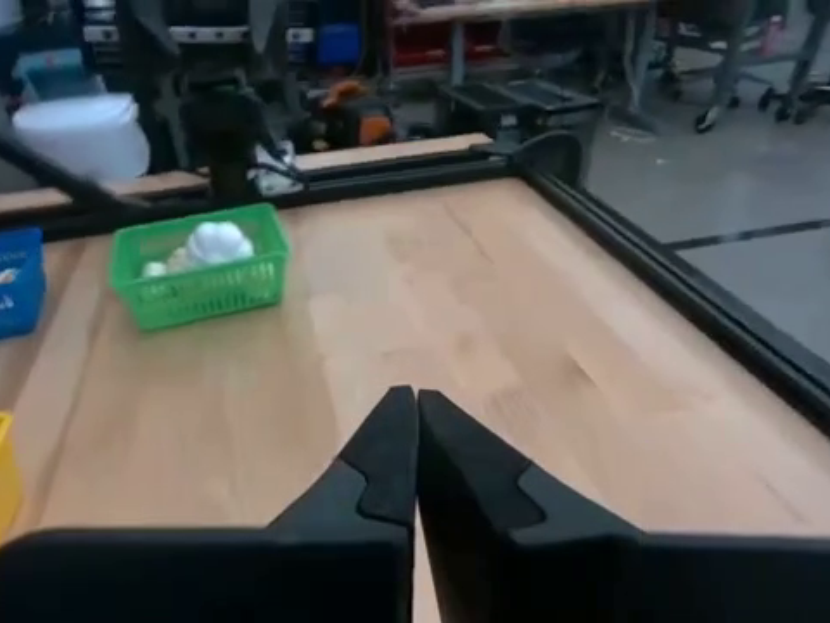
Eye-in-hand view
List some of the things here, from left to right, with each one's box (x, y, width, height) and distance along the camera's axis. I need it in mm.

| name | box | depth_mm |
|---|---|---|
| white plastic bucket | [12, 93, 137, 89] | 2199 |
| green plastic basket | [109, 204, 181, 127] | 495 |
| white garlic bulb | [166, 247, 26, 26] | 502 |

